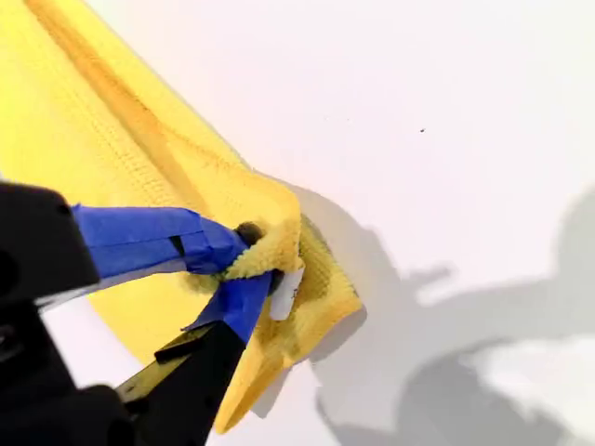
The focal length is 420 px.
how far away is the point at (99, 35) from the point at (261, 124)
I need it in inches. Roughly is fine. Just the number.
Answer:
3
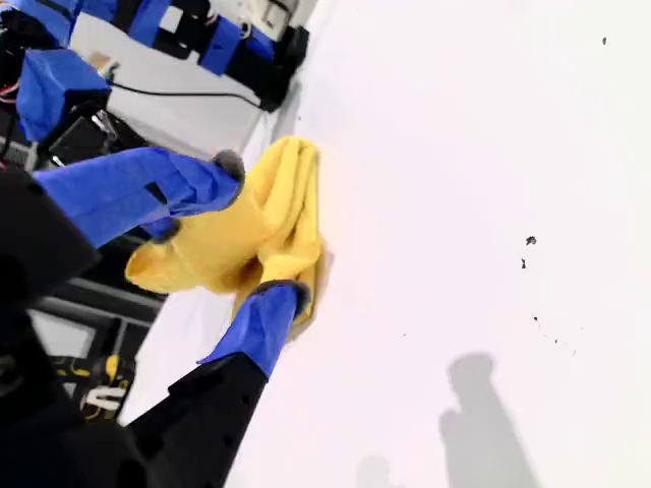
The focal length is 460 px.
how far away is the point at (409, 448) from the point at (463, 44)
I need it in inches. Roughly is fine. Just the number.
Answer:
8
